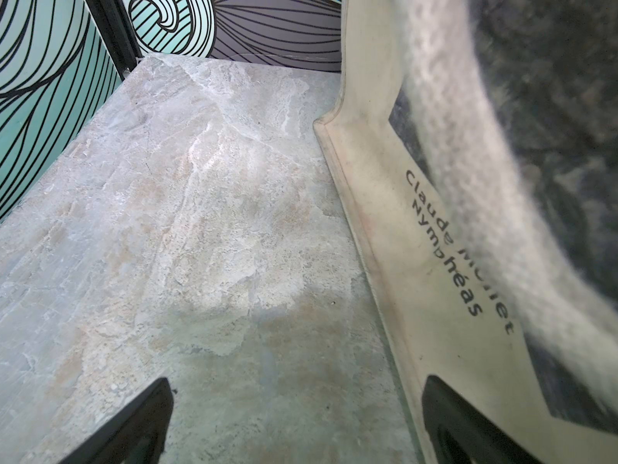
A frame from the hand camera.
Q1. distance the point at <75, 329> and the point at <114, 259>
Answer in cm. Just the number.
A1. 4.7

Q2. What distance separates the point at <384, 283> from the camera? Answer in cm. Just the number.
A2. 19.2

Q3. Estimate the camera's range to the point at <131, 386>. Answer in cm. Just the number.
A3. 13.9

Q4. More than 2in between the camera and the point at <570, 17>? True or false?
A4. True

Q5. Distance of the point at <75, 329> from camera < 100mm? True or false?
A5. False

